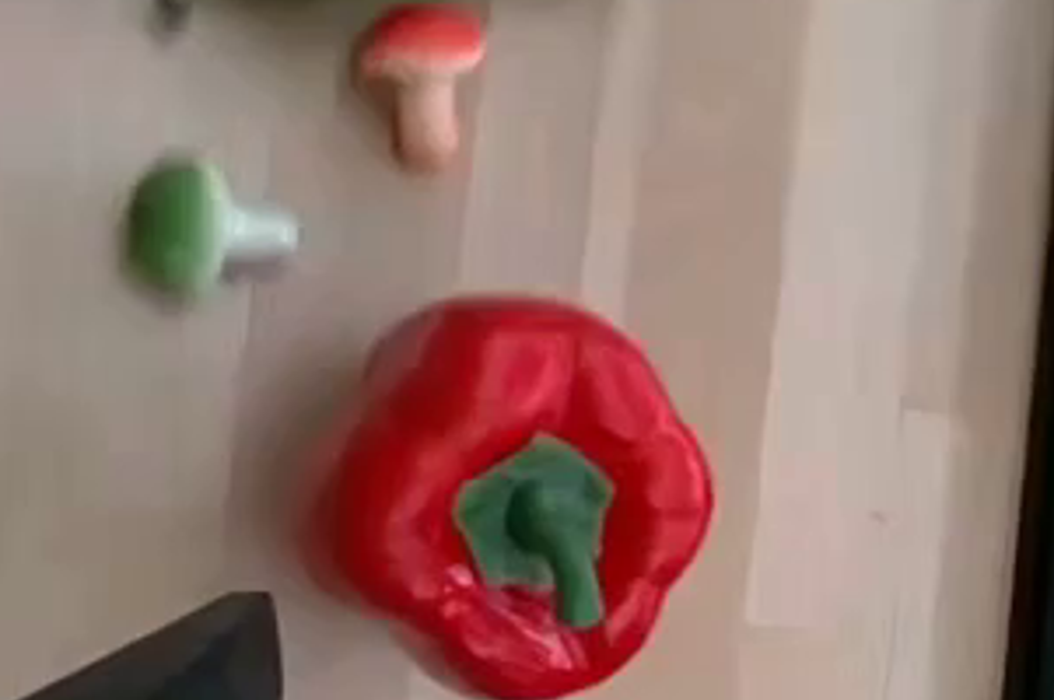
[request] the red pepper located at (512, 495) broader than 3 centimeters
Reply YES or NO.
[reply] YES
[request] Tell me which of the small mushrooms located at (425, 75) and the red pepper located at (512, 495) sits nearer to the lens.
[reply] The red pepper, by the look of it.
